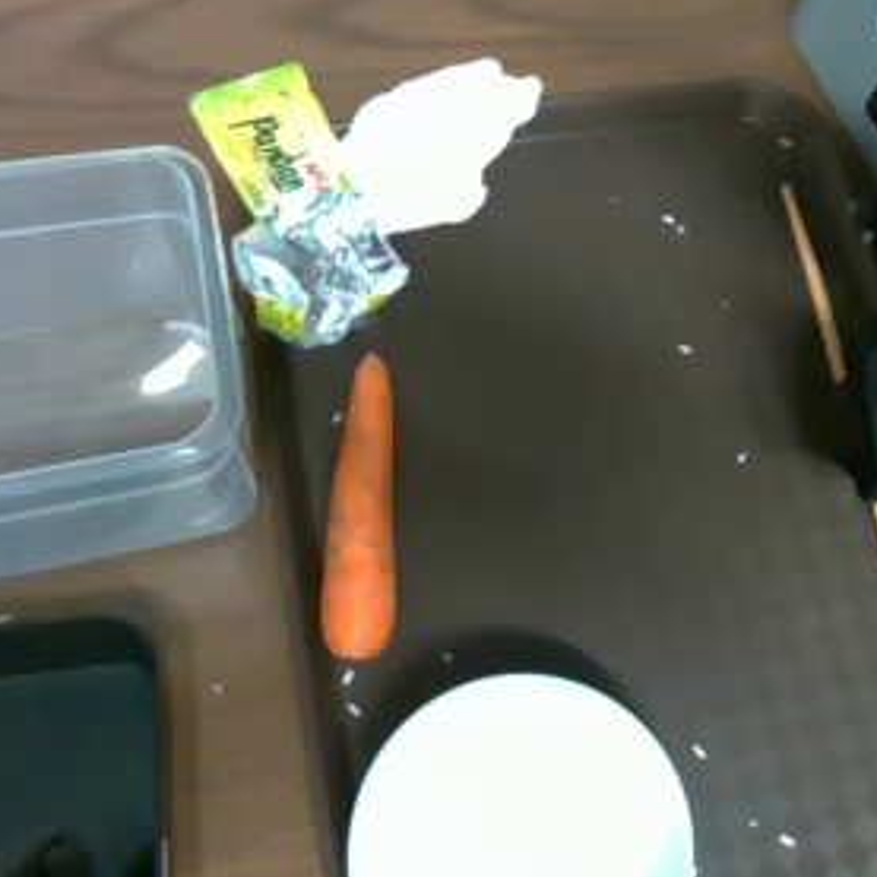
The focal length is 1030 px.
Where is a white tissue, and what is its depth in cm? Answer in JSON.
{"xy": [432, 131], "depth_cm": 49.0}
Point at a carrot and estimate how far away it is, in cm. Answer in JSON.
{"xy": [362, 571], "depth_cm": 40.7}
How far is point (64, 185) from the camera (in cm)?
38.6
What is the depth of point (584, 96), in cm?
53.6
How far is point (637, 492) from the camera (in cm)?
45.9
